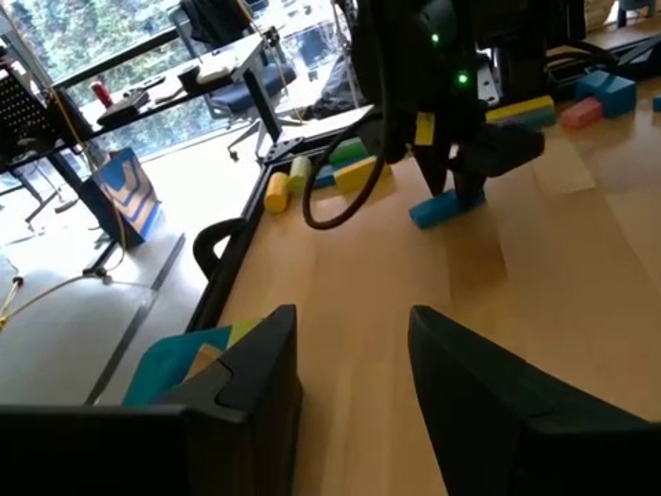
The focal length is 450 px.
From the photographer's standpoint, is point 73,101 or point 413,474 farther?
point 73,101

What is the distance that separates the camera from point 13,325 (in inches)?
98.77

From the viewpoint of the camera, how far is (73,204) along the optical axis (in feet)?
11.857

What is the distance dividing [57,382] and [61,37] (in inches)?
103.49

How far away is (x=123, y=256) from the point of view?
8.937 feet

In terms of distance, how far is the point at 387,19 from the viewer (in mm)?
298

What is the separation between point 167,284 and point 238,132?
1610 millimetres

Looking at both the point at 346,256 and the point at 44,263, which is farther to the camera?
the point at 44,263

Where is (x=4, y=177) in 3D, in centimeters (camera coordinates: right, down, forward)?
(-289.8, -63.2, 375.5)

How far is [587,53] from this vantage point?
594 mm

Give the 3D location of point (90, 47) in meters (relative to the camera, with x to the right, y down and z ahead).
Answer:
(-1.814, -1.512, 3.238)

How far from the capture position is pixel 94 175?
2.588 meters

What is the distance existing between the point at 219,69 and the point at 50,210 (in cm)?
274.2

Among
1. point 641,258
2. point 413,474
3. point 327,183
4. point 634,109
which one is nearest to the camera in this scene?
point 413,474

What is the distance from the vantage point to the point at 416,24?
11.54 inches

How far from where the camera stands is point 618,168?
44.0cm

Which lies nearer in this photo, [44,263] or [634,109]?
[634,109]

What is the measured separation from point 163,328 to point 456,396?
210.7 centimetres

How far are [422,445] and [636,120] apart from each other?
0.419m

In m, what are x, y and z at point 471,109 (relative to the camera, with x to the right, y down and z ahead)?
(0.120, -0.118, 0.390)

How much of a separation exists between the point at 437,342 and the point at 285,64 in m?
3.367

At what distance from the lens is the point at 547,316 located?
0.343 m

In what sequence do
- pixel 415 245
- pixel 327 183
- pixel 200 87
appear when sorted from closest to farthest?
pixel 415 245, pixel 327 183, pixel 200 87
